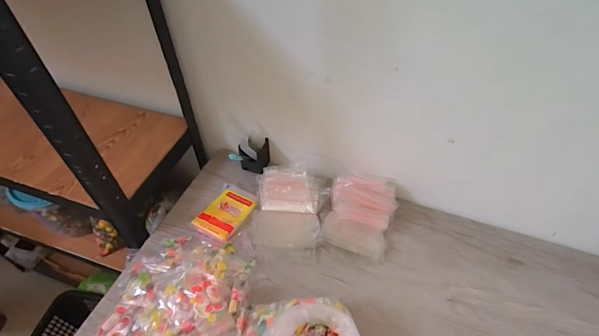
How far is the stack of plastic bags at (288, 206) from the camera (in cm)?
75.4
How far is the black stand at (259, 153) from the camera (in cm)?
84.7
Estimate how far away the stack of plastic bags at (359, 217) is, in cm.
74.1
